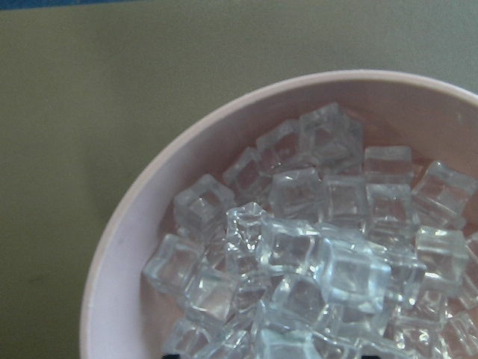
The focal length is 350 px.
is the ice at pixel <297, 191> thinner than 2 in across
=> Yes
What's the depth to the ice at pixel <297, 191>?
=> 168 mm
